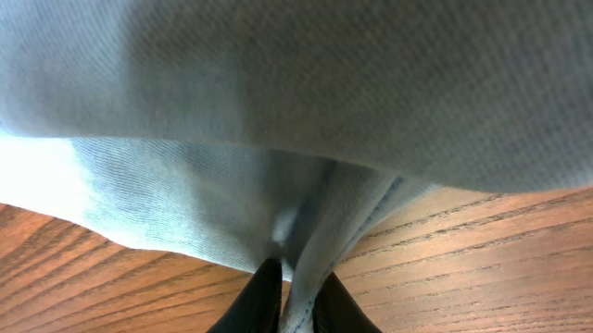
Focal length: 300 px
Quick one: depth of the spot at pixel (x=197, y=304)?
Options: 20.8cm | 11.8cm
11.8cm

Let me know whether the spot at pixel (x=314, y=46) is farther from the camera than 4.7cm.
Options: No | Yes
No

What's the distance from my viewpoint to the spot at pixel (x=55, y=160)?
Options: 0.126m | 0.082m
0.082m

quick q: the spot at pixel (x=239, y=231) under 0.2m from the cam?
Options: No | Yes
Yes

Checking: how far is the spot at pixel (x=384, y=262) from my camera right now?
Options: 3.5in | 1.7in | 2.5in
3.5in

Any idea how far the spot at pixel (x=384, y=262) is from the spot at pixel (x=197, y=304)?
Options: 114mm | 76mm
76mm

